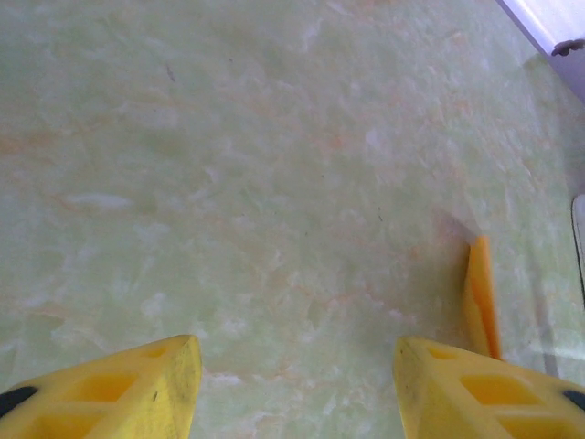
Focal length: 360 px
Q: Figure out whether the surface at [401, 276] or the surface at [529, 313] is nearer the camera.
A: surface at [401, 276]
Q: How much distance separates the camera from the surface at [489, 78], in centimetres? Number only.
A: 44.7
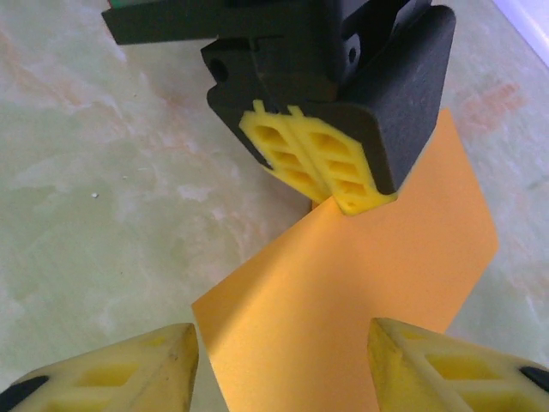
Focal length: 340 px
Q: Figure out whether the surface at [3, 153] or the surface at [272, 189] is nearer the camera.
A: surface at [3, 153]
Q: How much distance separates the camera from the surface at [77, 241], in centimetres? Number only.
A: 12.2
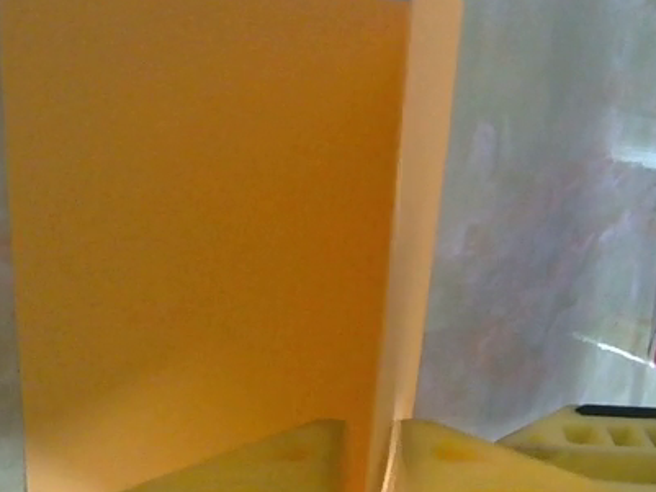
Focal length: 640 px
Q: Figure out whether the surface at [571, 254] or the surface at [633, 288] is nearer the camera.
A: surface at [571, 254]
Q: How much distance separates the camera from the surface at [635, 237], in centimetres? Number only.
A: 30.2
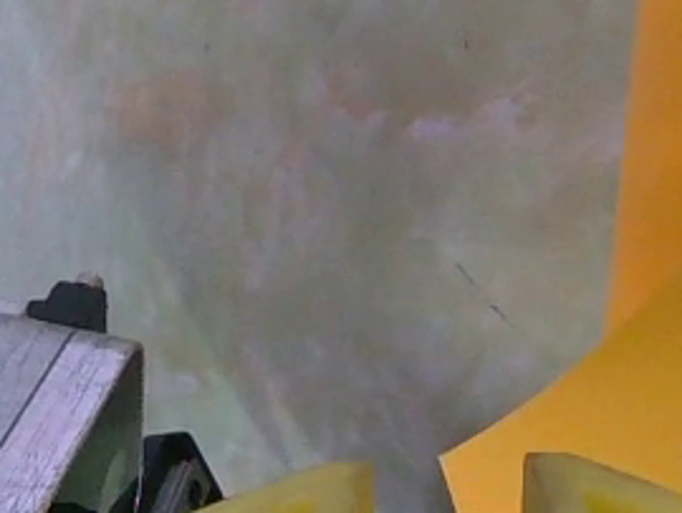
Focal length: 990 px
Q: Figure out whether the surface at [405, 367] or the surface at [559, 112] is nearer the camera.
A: surface at [559, 112]
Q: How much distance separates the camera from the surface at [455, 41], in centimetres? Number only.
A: 20.2
